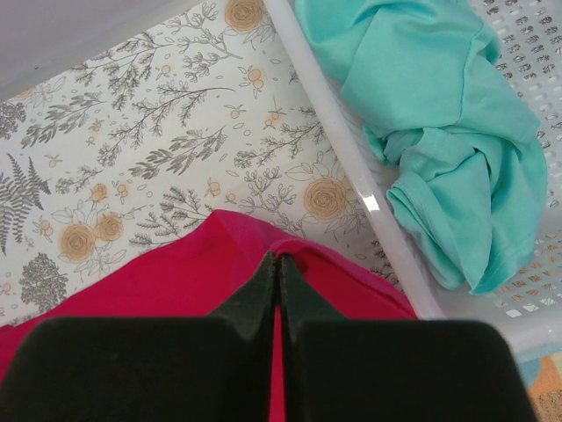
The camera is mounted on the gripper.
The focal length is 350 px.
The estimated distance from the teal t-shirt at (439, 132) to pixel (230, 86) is 8 inches.
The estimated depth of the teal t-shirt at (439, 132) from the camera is 9 inches.
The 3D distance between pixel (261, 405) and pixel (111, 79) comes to 15 inches.
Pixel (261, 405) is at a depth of 3 inches.
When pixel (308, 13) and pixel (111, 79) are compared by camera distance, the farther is pixel (111, 79).
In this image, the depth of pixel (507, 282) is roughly 10 inches.
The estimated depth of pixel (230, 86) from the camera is 13 inches.
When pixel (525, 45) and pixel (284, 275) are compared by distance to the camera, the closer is pixel (284, 275).
